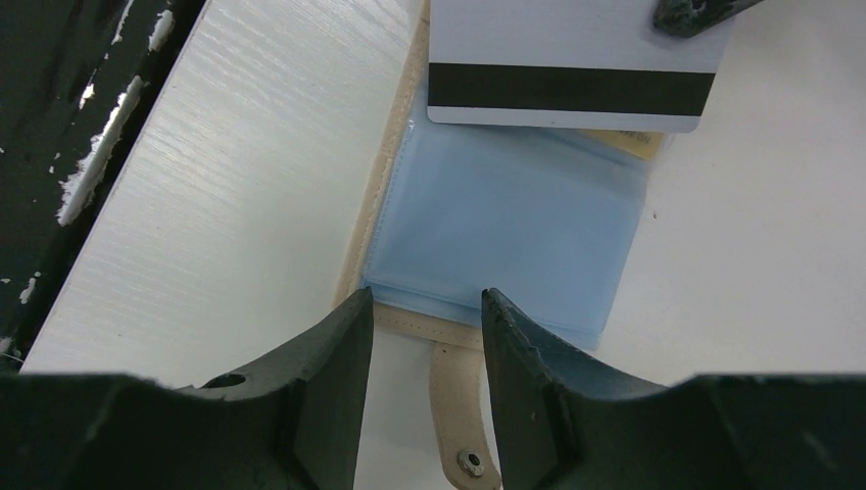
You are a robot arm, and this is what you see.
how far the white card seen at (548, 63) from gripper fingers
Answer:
8.1 cm
